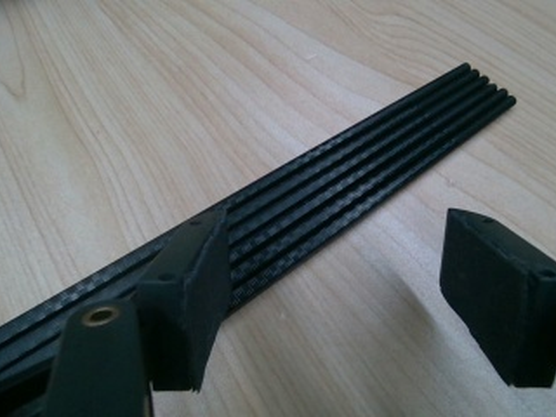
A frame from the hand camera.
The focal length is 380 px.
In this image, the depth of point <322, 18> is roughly 6.9 in.
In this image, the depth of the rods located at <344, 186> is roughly 5.0 in.
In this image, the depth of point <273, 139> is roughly 5.6 in.
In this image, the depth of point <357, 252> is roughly 4.7 in.
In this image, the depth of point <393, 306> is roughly 4.4 in.
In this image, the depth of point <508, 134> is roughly 5.5 in.
